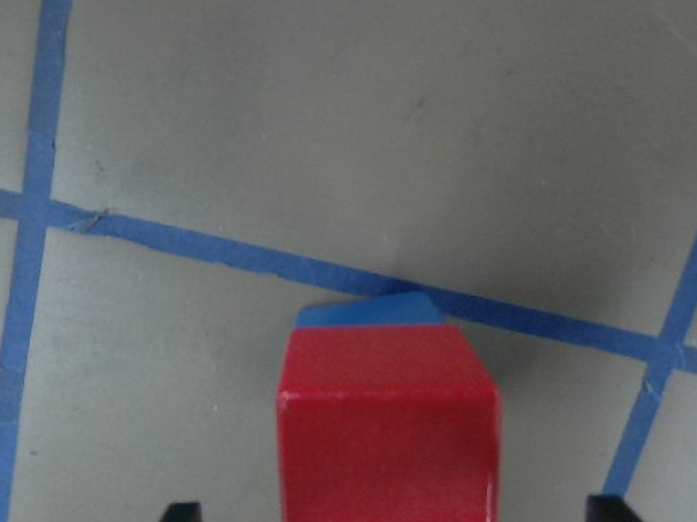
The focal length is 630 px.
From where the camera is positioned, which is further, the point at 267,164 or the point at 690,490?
the point at 690,490

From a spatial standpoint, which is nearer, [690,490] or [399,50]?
[399,50]

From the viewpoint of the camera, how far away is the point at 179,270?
0.227m

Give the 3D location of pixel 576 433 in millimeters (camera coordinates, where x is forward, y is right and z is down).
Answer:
(242, 88, 67)

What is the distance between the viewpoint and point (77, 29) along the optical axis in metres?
0.211

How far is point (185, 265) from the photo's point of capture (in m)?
0.227

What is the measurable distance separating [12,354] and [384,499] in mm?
163

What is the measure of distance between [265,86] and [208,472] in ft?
0.481

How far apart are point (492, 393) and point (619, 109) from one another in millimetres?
131

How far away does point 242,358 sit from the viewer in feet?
0.768

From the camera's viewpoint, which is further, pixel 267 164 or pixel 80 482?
pixel 80 482

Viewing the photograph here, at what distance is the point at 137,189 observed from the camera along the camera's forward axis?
0.221 meters

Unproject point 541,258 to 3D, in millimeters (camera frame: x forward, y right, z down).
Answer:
(229, 70, -1)

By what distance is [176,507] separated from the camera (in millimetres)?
139

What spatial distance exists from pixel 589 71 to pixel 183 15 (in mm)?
137

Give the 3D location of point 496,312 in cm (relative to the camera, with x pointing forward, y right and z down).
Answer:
(23.2, 5.5, 1.9)

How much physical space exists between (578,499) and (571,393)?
4.6 cm

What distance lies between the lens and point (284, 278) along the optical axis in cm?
22.8

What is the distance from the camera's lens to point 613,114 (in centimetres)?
22.0

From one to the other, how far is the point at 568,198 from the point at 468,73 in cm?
5.6

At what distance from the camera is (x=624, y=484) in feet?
0.811
